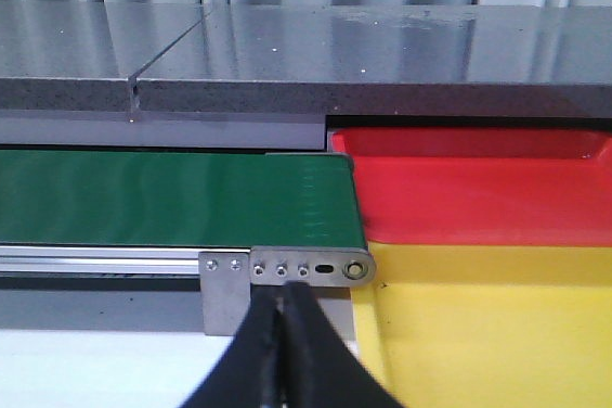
fingers to the yellow tray at (497, 345) forward along the gripper's axis - 19.9 cm
the yellow tray at (497, 345) horizontal side vs hand - right
